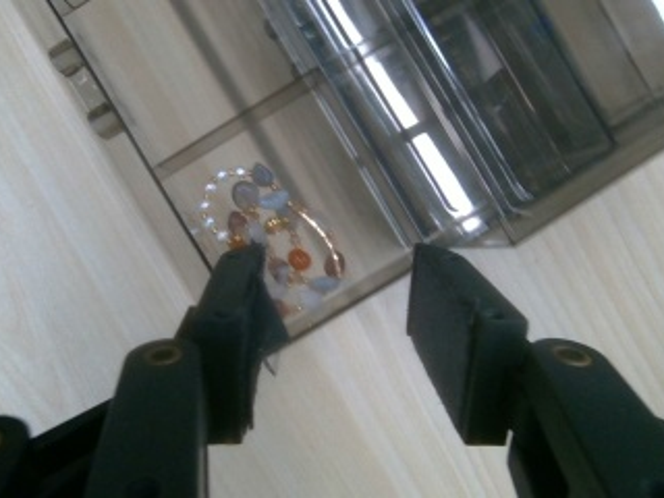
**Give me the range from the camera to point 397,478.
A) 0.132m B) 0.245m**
B) 0.245m

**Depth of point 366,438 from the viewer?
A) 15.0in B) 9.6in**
B) 9.6in

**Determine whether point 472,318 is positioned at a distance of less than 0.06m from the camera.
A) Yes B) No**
B) No

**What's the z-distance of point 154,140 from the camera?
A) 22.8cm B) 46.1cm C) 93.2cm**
A) 22.8cm

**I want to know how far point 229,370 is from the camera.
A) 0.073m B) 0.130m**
A) 0.073m

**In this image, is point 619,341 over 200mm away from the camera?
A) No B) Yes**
B) Yes

